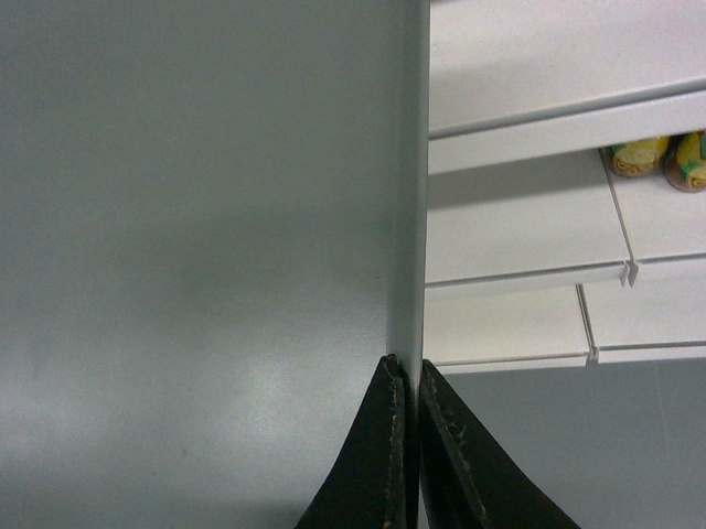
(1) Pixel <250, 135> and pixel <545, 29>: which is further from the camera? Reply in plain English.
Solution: In terms of distance to the camera, between pixel <250, 135> and pixel <545, 29> the larger belongs to pixel <545, 29>.
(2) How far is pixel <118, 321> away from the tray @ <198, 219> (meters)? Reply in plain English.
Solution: The actual distance between pixel <118, 321> and the tray @ <198, 219> is close to 0.036m.
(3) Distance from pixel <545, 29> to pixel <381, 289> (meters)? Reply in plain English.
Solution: The actual distance between pixel <381, 289> and pixel <545, 29> is close to 0.326m.
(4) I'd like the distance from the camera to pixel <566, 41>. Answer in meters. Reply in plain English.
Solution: The image puts pixel <566, 41> at a depth of 0.327m.
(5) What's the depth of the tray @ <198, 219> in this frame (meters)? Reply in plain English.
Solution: The tray @ <198, 219> has a depth from the camera of 0.124m.
